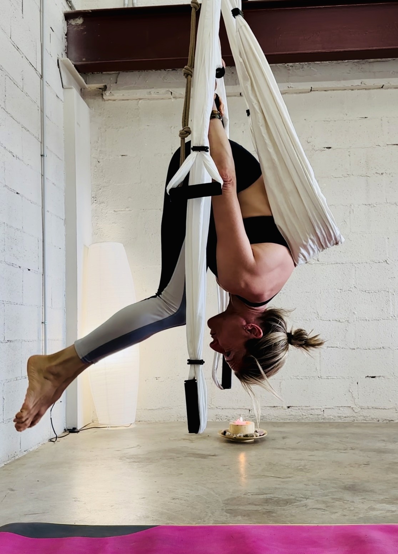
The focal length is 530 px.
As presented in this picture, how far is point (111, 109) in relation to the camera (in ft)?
12.5

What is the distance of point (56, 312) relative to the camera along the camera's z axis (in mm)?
3150

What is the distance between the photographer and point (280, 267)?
1.63 meters

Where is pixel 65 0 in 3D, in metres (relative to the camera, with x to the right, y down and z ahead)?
(-0.88, -1.82, 3.51)

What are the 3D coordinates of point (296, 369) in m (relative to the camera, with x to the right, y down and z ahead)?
(0.65, 0.62, 3.56)

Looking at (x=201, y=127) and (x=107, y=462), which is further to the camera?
(x=107, y=462)

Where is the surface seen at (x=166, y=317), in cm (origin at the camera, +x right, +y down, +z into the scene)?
(-10, 13, 170)

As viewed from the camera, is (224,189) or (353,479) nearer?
(224,189)

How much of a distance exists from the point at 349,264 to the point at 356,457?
4.79 ft

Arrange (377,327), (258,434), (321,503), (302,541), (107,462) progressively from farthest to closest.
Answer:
(377,327), (258,434), (107,462), (321,503), (302,541)

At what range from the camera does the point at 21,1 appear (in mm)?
2822

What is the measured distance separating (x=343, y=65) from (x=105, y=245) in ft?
6.75

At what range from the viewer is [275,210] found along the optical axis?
1600 mm

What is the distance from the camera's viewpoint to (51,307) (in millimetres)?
3076

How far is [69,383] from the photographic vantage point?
179cm

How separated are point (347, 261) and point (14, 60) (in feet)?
7.72

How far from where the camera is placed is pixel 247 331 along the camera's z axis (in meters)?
1.83

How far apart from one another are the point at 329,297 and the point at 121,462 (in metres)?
1.83

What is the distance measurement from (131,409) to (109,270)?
0.88m

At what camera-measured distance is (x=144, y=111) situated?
378cm

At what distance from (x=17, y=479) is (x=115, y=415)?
113 cm

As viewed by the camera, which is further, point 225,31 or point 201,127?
point 225,31

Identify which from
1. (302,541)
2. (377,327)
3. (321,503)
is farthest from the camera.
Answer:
(377,327)
